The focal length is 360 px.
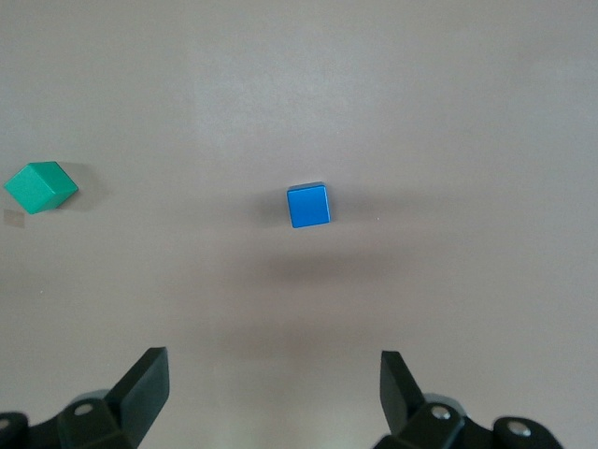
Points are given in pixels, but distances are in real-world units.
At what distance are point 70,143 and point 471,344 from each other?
658 mm

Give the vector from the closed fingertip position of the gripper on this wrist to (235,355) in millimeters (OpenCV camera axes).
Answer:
(-92, 144, 402)

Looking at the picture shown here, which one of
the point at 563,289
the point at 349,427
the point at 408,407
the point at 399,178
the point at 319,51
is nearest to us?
the point at 408,407

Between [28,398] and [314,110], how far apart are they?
0.646m

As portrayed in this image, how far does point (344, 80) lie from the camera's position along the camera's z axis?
475 millimetres

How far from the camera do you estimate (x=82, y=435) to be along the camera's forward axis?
9.6cm

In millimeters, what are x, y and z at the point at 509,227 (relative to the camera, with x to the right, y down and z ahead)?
(299, 3, 516)

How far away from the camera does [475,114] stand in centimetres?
48.2

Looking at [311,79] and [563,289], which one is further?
[563,289]

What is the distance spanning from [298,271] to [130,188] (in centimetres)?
26.8

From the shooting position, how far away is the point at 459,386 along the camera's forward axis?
22.57 inches

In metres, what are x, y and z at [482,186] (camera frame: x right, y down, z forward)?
(0.254, -0.055, 0.503)

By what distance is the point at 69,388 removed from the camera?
583 mm

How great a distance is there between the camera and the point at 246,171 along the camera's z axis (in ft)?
1.651

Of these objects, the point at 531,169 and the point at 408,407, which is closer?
the point at 408,407

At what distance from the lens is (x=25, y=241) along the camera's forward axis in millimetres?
530

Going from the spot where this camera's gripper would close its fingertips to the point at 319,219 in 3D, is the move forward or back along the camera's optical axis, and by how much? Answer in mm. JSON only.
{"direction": "forward", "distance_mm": 301}

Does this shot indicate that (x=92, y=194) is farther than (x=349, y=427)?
No

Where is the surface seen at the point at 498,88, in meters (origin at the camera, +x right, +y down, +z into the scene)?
(0.261, -0.182, 0.475)

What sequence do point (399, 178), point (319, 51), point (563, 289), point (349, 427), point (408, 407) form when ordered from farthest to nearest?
point (349, 427)
point (563, 289)
point (399, 178)
point (319, 51)
point (408, 407)

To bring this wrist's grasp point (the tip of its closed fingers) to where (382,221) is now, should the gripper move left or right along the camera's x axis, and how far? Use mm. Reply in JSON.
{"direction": "right", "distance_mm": 126}

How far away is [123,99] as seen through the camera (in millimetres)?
484

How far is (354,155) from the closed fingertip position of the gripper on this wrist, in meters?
0.377

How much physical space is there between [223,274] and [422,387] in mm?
363

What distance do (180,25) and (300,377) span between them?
1.750 ft

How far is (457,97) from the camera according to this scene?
47.8 cm

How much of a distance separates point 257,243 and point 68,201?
0.278 metres
